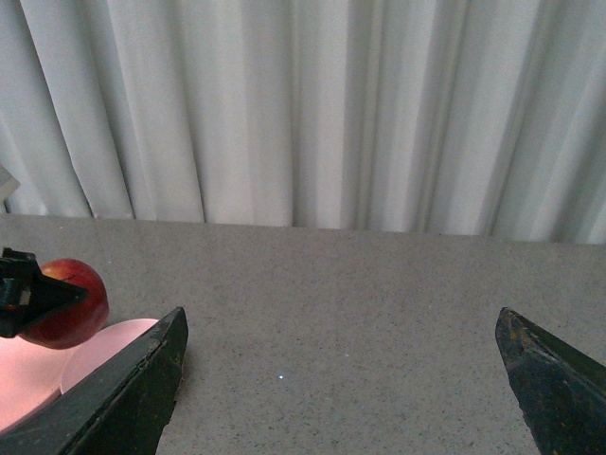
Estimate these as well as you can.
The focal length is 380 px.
Question: How far in the gripper's pointing direction does the apple lie beyond the fingertips?
1) 1.4 in
2) 6.8 in
3) 0.7 in
4) 3.1 in
Answer: 2) 6.8 in

Question: In the wrist-mounted camera's frame, is an up or a down shift needed to point at the apple?
1) down
2) up
Answer: 1) down

Question: Align with the apple: left or right?
1) right
2) left
Answer: 2) left

